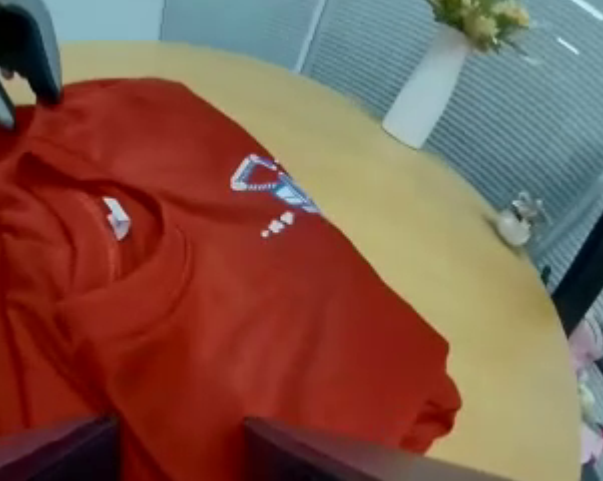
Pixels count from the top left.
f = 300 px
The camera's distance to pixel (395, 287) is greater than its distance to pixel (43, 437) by 8.6in.
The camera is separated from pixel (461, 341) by 10.3in.
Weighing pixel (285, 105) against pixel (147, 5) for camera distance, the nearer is pixel (285, 105).
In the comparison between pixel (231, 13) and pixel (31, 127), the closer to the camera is pixel (31, 127).
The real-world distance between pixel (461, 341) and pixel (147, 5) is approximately 82.2in.
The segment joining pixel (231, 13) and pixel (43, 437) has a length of 67.1in.
